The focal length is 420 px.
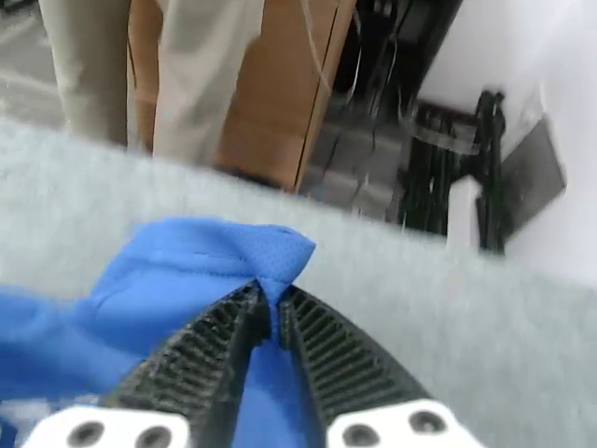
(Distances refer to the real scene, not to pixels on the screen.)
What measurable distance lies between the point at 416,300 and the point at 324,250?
7.7cm

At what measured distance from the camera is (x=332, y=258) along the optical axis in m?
0.33

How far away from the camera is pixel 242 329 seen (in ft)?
0.35

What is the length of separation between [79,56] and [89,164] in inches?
18.65

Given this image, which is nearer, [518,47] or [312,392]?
[312,392]

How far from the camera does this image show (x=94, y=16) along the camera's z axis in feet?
2.21

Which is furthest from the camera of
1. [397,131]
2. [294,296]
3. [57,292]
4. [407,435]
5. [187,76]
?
[397,131]

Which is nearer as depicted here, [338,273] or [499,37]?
[338,273]

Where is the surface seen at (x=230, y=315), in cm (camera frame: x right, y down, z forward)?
(-1.6, 2.5, 10.9)

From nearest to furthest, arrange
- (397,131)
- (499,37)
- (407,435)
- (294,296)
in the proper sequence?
1. (407,435)
2. (294,296)
3. (499,37)
4. (397,131)

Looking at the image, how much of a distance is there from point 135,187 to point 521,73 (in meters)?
1.09

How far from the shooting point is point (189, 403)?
0.08 m

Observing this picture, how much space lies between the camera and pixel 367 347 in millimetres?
97

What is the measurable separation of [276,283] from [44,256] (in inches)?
9.83

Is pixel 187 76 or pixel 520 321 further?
pixel 187 76

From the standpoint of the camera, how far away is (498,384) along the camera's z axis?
285mm

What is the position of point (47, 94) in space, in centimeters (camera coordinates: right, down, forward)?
(-71.9, -35.8, 124.4)

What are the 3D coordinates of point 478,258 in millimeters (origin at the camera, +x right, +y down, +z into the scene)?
(149, 33, 341)

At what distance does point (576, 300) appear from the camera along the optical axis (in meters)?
0.32

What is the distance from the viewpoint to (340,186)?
46.52 inches

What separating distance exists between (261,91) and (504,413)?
2.524 ft

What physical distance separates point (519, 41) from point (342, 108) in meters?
0.49

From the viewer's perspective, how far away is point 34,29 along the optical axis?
1.40m
